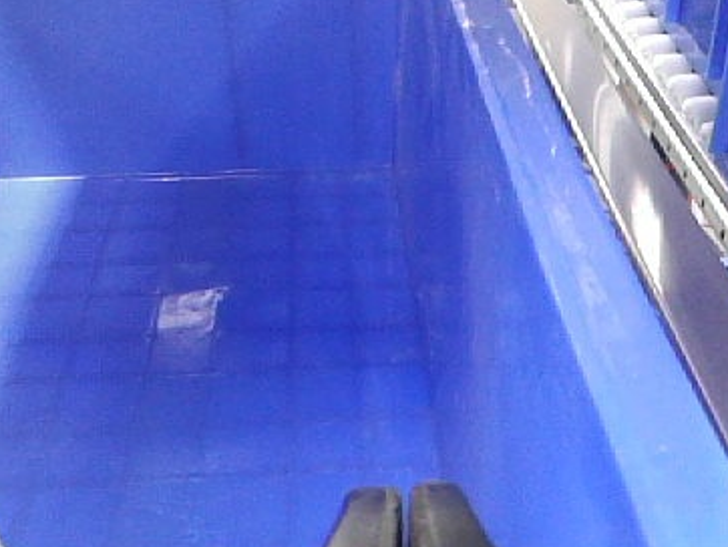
1. What distance separates pixel (666, 81) from the camera?
(A) 122.0 centimeters
(B) 214.5 centimeters
(C) 69.4 centimeters
(D) 377.0 centimeters
C
2. In terms of distance from the camera, does pixel (604, 369) exceed pixel (139, 216)?
(A) Yes
(B) No
B
3. depth of pixel (377, 175)
(A) 35.3 centimeters
(B) 57.1 centimeters
B
4. Distance of pixel (598, 302) from the lens?
(A) 21.2 centimeters
(B) 11.0 centimeters
(C) 5.7 centimeters
(D) 40.9 centimeters
A
5. i need the depth for pixel (503, 13)
(A) 33.7 centimeters
(B) 166.0 centimeters
(C) 57.3 centimeters
(D) 97.5 centimeters
A
6. what is distance of pixel (204, 537) to the camera
(A) 336.3 centimeters
(B) 158.8 centimeters
(C) 75.0 centimeters
(D) 35.4 centimeters
D
